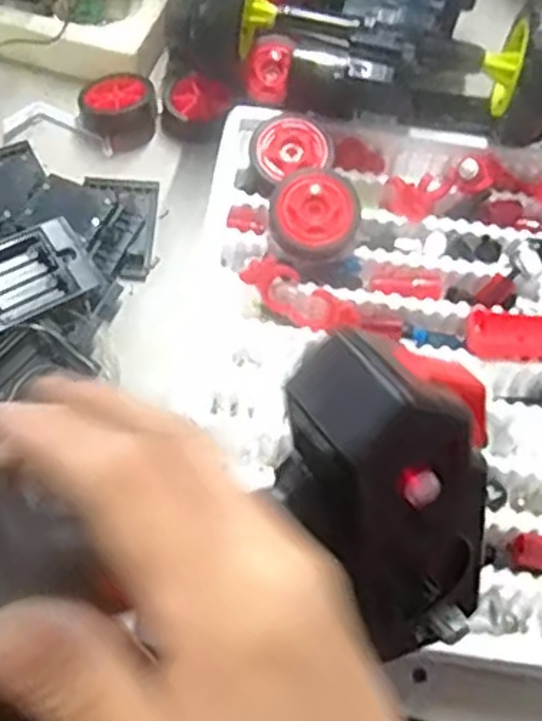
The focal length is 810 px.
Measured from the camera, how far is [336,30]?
0.534m

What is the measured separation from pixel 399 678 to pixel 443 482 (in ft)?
0.668

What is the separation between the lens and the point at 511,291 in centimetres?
52.5

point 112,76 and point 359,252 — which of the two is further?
point 112,76

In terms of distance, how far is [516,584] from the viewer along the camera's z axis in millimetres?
440

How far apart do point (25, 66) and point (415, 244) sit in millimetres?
342

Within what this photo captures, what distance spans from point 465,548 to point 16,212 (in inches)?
14.64

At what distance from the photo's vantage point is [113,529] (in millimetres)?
173

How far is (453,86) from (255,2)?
0.195 metres

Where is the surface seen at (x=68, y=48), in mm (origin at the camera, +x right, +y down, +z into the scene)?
(-153, -236, 591)

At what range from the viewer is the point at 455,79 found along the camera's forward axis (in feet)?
2.124

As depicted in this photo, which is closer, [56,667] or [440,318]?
[56,667]

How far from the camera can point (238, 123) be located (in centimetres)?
56.2

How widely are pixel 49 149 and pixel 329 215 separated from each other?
0.231 meters

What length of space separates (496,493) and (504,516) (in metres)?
0.016

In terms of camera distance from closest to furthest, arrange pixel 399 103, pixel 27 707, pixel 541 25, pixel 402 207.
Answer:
pixel 27 707, pixel 541 25, pixel 402 207, pixel 399 103

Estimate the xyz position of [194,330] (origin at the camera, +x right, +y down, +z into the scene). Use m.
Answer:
(-0.049, -0.020, 0.513)

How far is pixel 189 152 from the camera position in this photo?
0.599 meters

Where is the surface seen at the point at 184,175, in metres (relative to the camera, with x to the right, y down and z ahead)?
(-0.064, -0.137, 0.587)

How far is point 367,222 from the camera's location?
0.545 metres

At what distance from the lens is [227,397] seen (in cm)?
48.9

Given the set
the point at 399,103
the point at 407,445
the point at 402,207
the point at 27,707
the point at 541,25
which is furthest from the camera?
the point at 399,103
